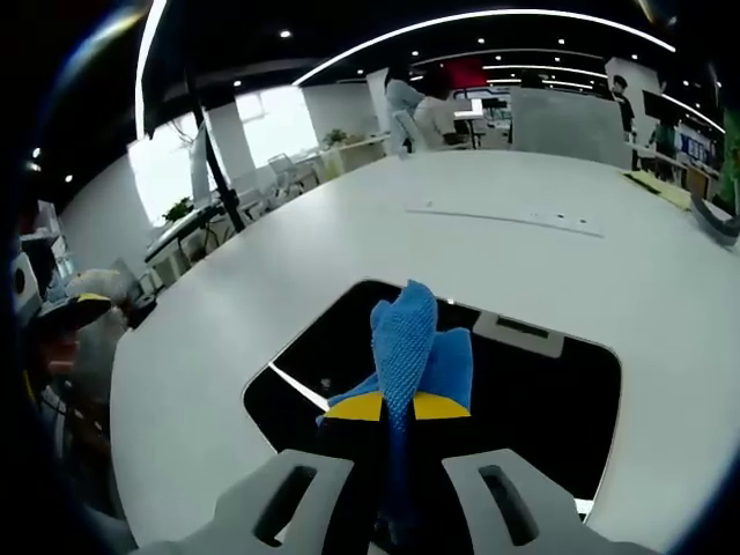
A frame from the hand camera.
How much distance separates the camera from the spot at [213, 253] in inches?
The depth is 19.6 inches.
Need the closer of the spot at [185, 229] and the spot at [562, 146] to the camera.
The spot at [185, 229], it seems.
Is the spot at [554, 161] or the spot at [175, 258] the nearer one?
The spot at [554, 161] is closest.
i need the depth for the spot at [481, 222]
Use inches.
11.3 inches from the camera.
What depth would a depth sensor at the camera report for the spot at [427, 137] in inches?
The depth is 61.0 inches.
